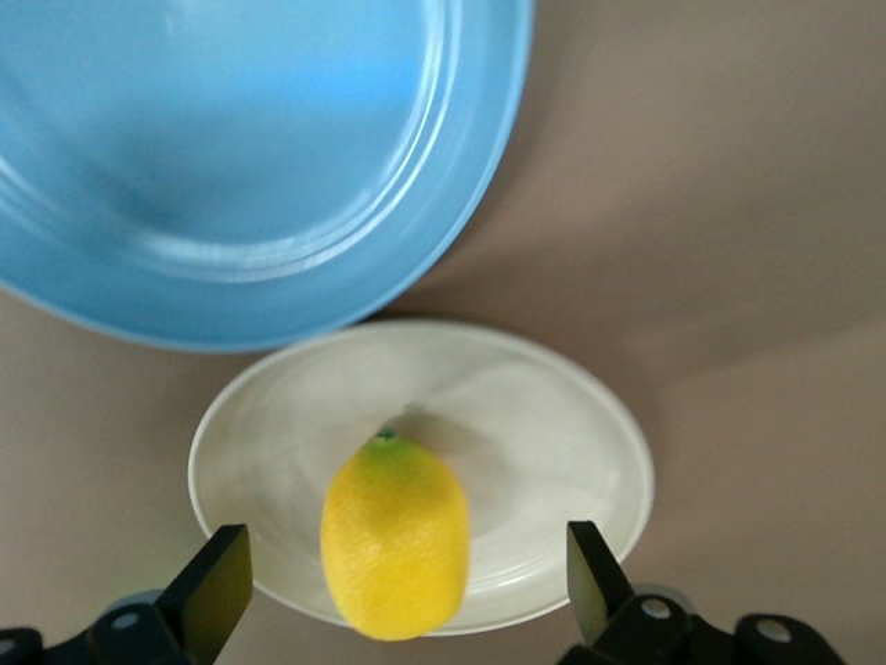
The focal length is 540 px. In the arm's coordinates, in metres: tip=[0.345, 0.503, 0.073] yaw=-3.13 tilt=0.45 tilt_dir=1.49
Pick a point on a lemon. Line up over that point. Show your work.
Lemon: at (395, 538)
Spot straight below the gripper: (423, 405)
Gap right in the picture ~ -0.007 m
Gap up in the picture ~ -0.025 m
Picture right, in the arm's axes = (cos(yaw), sin(yaw)) = (cos(-3.13), sin(-3.13)) = (-1.000, -0.012)
Picture up, in the arm's axes = (-sin(yaw), cos(yaw)) = (0.012, -1.000)
Move = gap right * picture right + gap up * picture up = -0.007 * (-1.000, -0.012) + (-0.025) * (0.012, -1.000) = (0.007, 0.025) m
Goal = tip + move = (0.345, 0.503) + (0.007, 0.025) = (0.352, 0.528) m
Length of the move = sqrt(0.007**2 + 0.025**2) = 0.026 m
Lined up before the move (within 0.02 m)? 0.026 >= 0.02, so no
